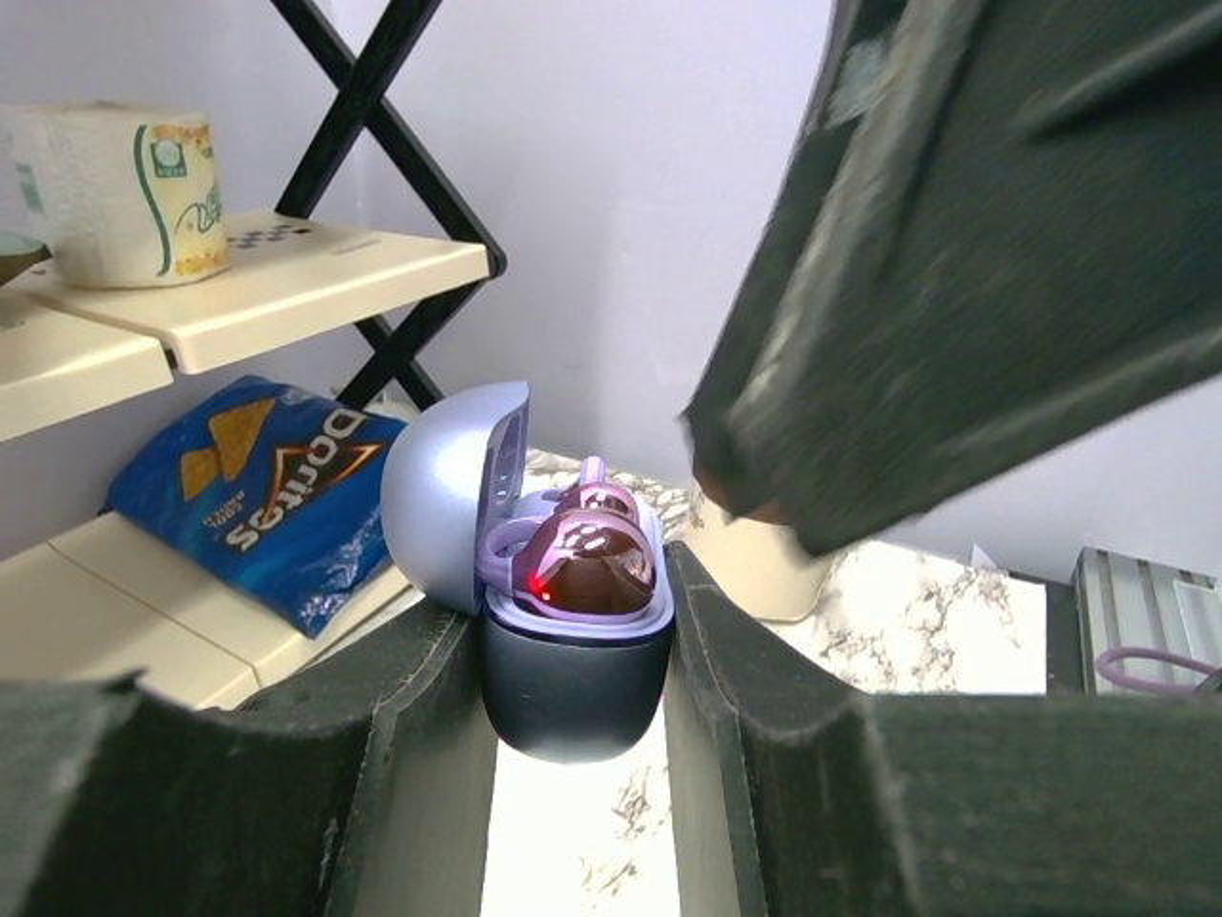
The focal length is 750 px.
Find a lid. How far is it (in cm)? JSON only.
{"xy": [455, 467], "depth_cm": 9.5}
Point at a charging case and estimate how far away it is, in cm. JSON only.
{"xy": [569, 688], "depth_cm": 9.5}
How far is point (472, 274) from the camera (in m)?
0.520
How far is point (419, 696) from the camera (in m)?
0.071
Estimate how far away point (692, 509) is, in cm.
54.4
